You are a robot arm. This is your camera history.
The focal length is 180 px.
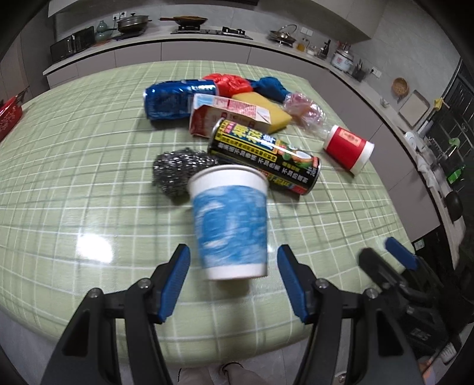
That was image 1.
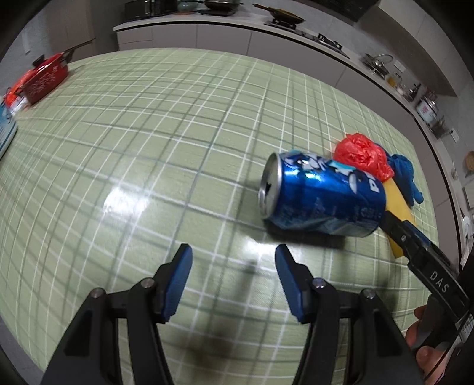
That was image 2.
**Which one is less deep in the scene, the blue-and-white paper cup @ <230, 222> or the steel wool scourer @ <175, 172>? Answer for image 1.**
the blue-and-white paper cup

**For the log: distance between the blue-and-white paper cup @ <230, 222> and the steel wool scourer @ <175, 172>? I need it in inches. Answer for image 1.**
3.2 inches

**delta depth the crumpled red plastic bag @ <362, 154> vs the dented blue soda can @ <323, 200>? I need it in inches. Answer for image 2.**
2.0 inches

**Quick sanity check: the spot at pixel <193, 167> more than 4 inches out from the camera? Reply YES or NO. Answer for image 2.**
YES

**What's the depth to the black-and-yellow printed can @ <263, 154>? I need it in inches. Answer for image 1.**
7.6 inches

